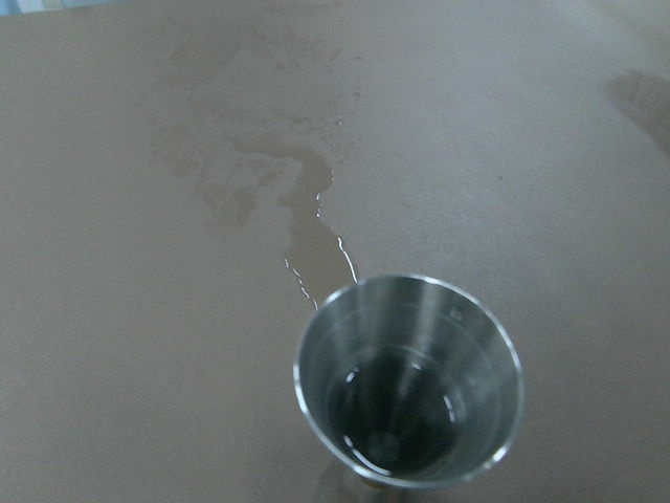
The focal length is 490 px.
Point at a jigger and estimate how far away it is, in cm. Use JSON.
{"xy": [408, 379], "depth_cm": 13.1}
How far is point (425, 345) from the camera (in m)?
0.12
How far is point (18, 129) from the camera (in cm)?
32.7
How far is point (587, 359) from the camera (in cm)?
23.5
